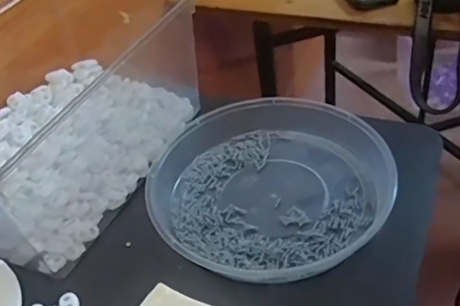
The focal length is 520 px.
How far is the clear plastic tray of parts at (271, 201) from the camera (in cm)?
50.8
